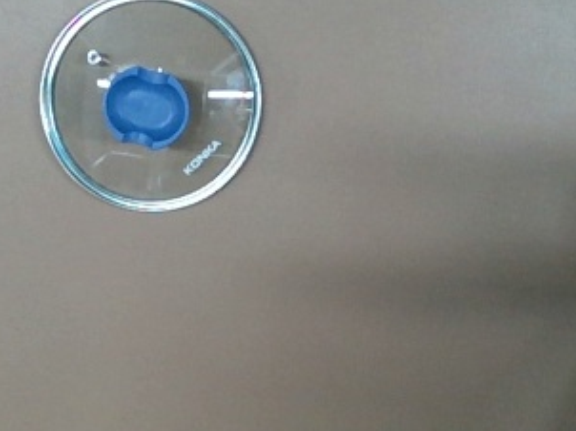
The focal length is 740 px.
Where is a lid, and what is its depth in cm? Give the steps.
Pixel: (151, 105)
Endpoints: (41, 101), (260, 101)
Span in the image = 260 - 41 = 219 px
Actual span: about 17.2 cm
Distance = focal length * actual span / span in the image = 740 * 17.2 / 219 = 58.1 cm
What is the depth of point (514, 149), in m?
0.595
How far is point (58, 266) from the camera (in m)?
0.611
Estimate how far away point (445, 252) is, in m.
0.612
